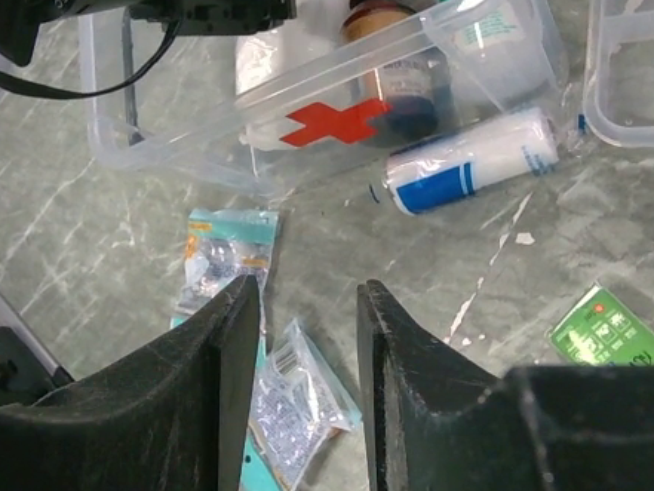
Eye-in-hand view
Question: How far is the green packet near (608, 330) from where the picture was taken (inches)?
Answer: 9.8 in

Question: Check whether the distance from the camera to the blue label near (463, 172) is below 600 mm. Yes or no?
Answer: yes

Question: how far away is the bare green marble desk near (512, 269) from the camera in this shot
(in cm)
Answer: 29.3 cm

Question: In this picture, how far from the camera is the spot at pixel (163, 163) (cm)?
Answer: 27.4 cm

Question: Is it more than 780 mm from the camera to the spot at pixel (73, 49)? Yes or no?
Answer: no

